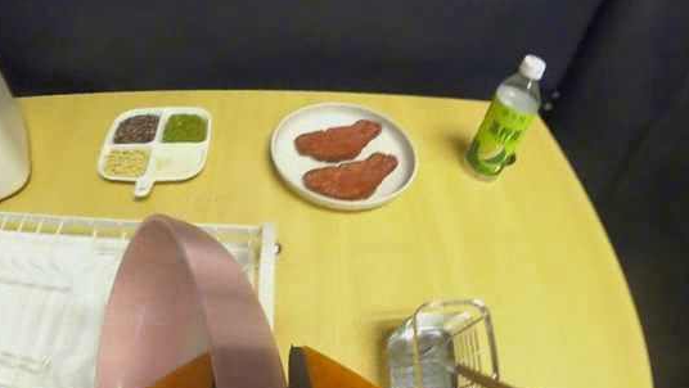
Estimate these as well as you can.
Please report the distance between the lens and the point at column 465, row 348.
Approx. 39.1 centimeters
Which is closer to the camera if you compare the point at column 464, row 274 and the point at column 282, row 114?
The point at column 464, row 274
For this image, determine the depth of the point at column 545, row 190.
Approx. 61.4 centimeters
The point at column 468, row 261: less than 90 centimeters from camera? Write 1 for yes and 0 for no.
1
What's the depth to the point at column 382, row 279?
Approx. 46.9 centimeters
